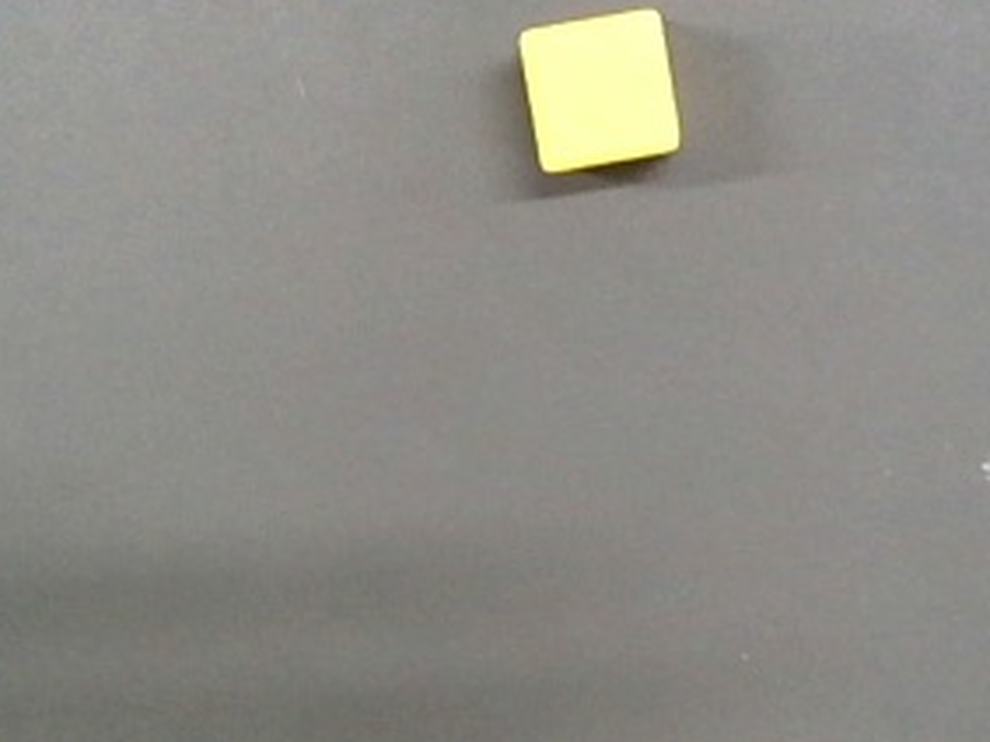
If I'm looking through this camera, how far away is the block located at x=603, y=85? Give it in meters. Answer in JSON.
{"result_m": 0.467}
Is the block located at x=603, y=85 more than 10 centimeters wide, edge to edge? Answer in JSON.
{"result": false}
